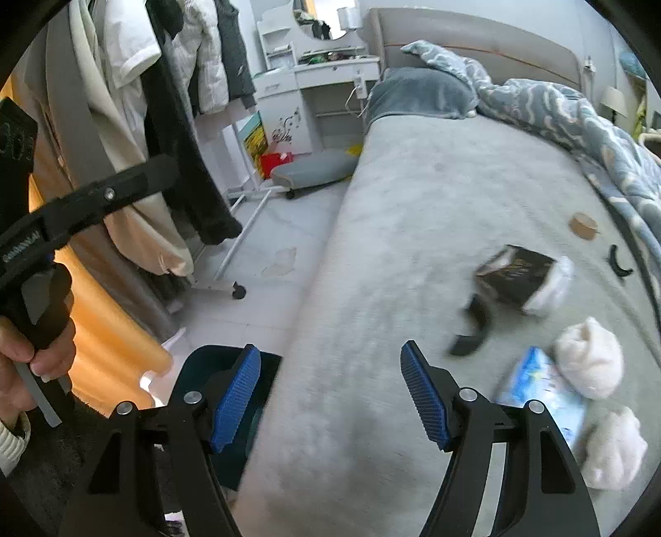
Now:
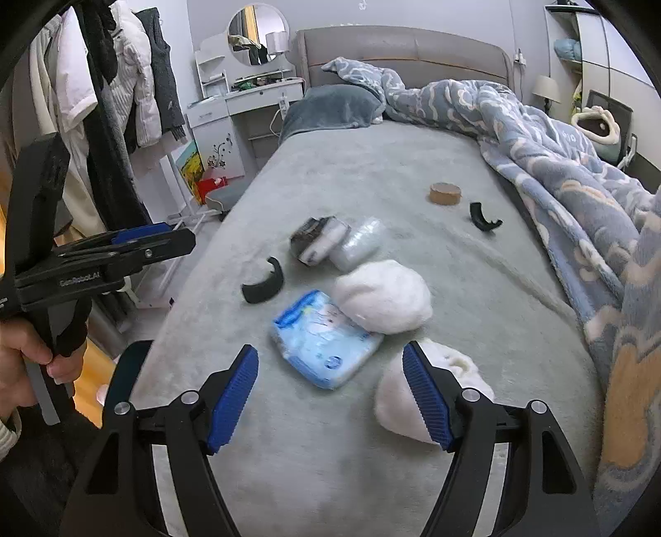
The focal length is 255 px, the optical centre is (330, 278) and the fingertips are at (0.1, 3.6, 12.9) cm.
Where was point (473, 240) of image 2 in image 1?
[619, 289]
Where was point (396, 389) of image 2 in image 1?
[612, 456]
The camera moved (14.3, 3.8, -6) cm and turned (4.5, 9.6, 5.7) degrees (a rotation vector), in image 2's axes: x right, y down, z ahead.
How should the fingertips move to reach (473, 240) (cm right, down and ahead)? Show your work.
Match in image 1: (619, 289)
Lens distortion: too large to triangulate
Depth: about 25.0 cm
Right of the camera: about 16.0 cm
Down from the camera: about -4.2 cm
Offset = (right, down, depth) - fingertips = (16.0, -4.2, 25.0) - (0.1, 3.6, 12.9) = (15.9, -7.8, 12.1) cm
Is that point where the fingertips would close? no
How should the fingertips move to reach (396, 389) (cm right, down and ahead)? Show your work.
Match in image 1: (612, 456)
Lens distortion: too large to triangulate
Depth: about 12.5 cm
Right of the camera: about 3.6 cm
Down from the camera: about 6.0 cm
Offset = (right, down, depth) - fingertips = (3.6, 6.0, 12.5) - (0.1, 3.6, 12.9) = (3.5, 2.4, -0.4) cm
Is that point where the fingertips would close? no
